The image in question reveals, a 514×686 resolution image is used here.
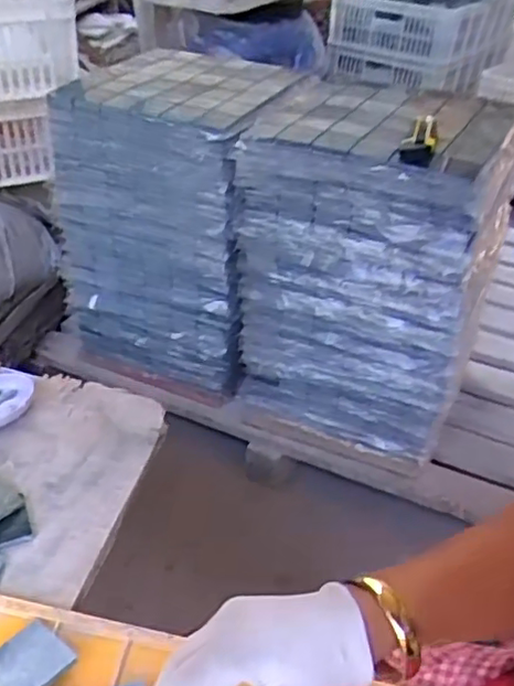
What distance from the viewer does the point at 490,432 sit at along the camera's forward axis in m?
1.258

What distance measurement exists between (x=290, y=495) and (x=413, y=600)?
0.808 m

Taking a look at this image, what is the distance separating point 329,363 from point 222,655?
2.562 ft

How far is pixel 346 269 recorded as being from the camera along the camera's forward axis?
3.170 ft

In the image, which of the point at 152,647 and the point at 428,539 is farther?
the point at 428,539

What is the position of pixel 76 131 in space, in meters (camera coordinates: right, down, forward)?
(-0.308, -0.359, 1.170)

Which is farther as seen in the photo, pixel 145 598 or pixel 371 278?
pixel 145 598

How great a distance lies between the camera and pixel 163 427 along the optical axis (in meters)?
0.644

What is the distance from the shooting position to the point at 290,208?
0.965 meters

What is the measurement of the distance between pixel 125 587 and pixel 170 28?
70.09 inches

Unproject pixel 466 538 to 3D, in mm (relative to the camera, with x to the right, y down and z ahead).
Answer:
(131, 123, 427)

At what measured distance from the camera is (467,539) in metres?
0.425

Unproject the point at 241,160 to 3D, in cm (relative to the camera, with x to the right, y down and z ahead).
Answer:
(-2.3, -25.5, 97.4)

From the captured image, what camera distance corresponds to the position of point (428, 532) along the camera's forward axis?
3.553 feet

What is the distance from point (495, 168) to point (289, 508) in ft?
2.063

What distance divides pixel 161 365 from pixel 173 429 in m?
0.125

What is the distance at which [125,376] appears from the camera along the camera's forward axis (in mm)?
1346

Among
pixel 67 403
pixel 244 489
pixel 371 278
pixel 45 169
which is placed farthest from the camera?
pixel 45 169

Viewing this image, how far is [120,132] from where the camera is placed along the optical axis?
1115mm

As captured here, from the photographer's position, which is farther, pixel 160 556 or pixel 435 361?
pixel 160 556

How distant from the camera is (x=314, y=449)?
1.187 m

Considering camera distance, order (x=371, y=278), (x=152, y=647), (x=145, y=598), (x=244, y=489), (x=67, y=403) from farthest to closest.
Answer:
(x=244, y=489)
(x=145, y=598)
(x=371, y=278)
(x=67, y=403)
(x=152, y=647)

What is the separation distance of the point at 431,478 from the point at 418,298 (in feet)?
1.112
